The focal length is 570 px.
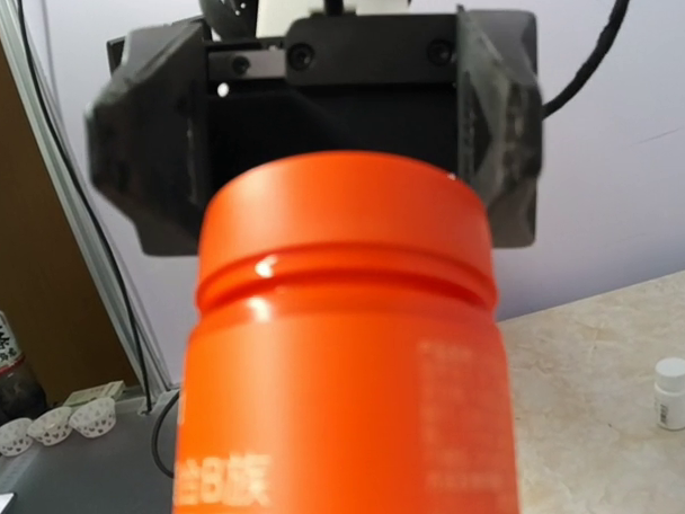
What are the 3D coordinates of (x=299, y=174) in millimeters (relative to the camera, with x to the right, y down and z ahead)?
(-6, -11, 77)

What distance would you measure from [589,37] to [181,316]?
668 millimetres

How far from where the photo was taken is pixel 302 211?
7.4 cm

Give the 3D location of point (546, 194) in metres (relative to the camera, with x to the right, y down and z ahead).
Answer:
(0.271, -0.083, 0.736)

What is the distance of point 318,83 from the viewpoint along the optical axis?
0.160 metres

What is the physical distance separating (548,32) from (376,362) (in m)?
0.716

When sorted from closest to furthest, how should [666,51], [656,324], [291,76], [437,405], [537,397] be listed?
1. [437,405]
2. [291,76]
3. [537,397]
4. [656,324]
5. [666,51]

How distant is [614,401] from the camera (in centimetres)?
51.9

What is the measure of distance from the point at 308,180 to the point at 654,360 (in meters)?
0.596

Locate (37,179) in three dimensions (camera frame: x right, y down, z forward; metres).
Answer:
(-0.468, -0.119, 0.816)

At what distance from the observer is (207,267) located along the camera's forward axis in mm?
81

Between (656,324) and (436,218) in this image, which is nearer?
(436,218)

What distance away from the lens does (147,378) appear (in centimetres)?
78.9

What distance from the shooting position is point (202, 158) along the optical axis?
0.156 metres

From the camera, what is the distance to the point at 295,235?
0.240 ft

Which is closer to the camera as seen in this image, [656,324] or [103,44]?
[656,324]

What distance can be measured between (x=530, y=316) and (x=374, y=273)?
706 mm

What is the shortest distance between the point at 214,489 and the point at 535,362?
617 mm

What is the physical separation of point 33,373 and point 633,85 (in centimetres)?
102.2

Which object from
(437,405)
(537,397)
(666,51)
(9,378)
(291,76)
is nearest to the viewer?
(437,405)

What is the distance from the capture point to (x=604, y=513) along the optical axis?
40.1 cm

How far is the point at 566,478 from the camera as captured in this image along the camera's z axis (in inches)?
17.67

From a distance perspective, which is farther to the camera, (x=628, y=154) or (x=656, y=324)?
(x=628, y=154)
